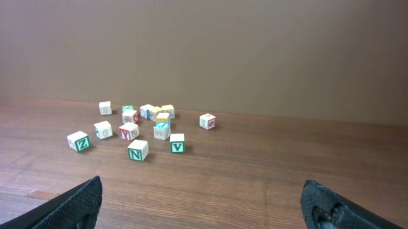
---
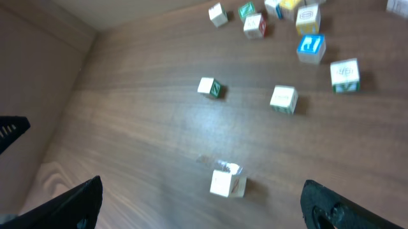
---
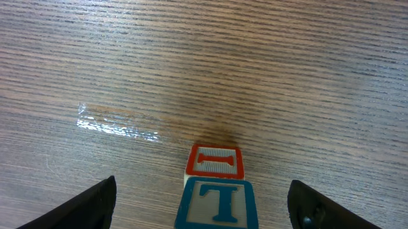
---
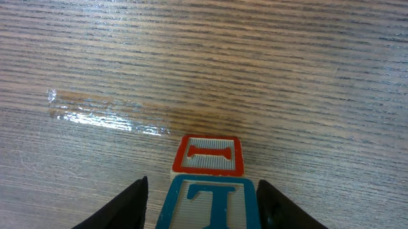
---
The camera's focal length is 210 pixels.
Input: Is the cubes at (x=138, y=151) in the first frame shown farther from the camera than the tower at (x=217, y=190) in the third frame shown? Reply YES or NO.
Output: YES
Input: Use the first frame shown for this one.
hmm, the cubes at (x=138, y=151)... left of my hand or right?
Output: left
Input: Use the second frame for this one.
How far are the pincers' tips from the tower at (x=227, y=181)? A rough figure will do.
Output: 20cm
